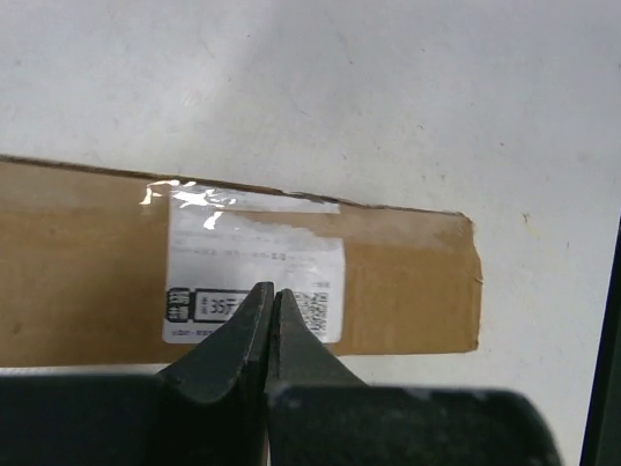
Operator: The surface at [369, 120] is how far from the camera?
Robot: Looks like 31.6 cm.
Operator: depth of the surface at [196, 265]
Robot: Somewhere near 17.5 cm.
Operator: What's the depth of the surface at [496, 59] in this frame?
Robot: Close to 38.5 cm.
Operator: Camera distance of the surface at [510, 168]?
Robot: The surface at [510, 168] sits about 36.8 cm away.
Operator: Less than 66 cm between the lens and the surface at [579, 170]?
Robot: Yes
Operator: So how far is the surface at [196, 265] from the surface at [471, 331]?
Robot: Around 14.0 cm, point to point.
